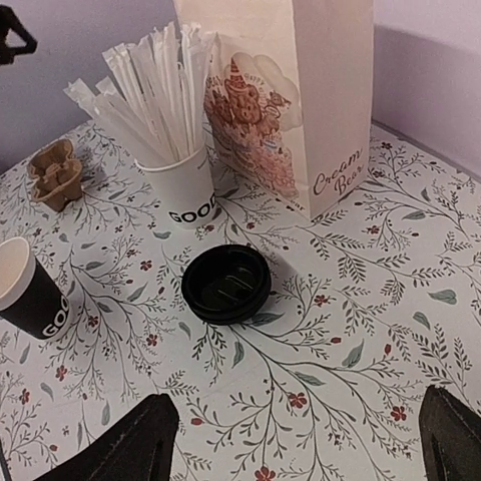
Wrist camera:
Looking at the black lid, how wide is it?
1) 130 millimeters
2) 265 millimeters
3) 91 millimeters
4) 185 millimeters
3)

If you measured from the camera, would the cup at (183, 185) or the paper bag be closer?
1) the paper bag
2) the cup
1)

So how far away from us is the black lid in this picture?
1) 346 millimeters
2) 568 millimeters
1)

